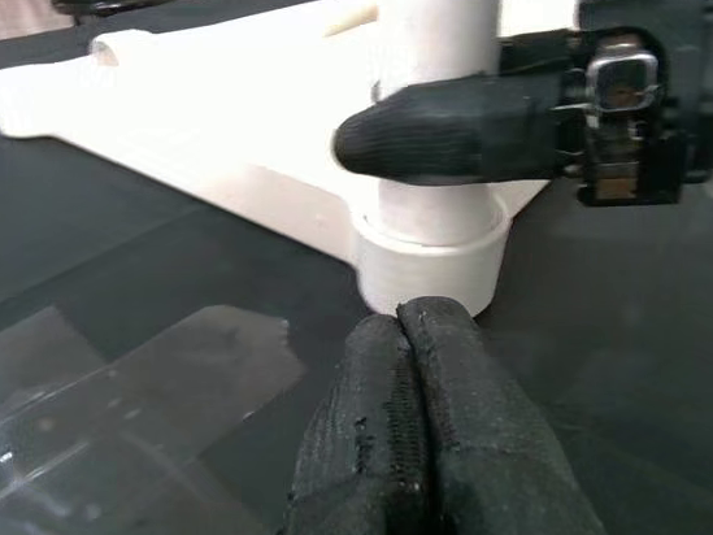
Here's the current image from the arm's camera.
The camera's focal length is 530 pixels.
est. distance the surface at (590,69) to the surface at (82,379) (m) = 0.17
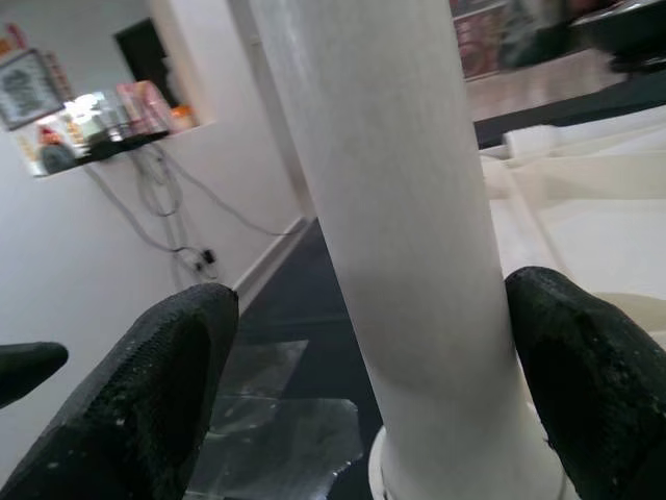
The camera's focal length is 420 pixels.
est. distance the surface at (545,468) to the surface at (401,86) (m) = 0.09
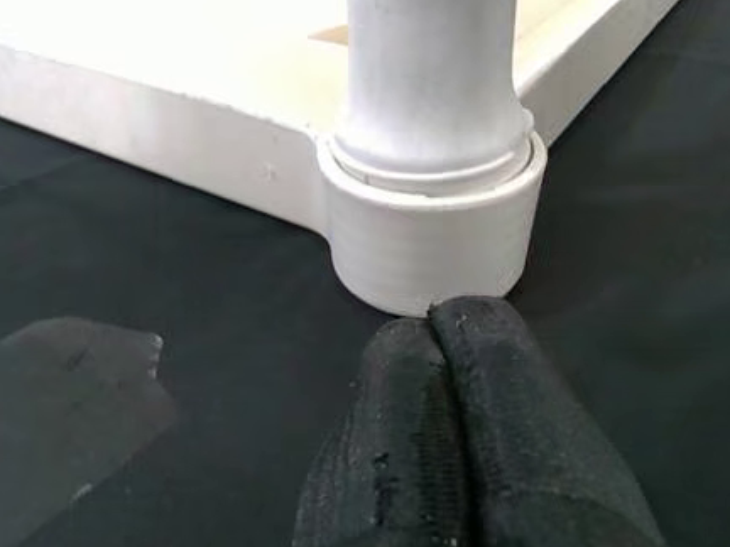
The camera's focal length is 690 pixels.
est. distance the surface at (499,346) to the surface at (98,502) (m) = 0.09
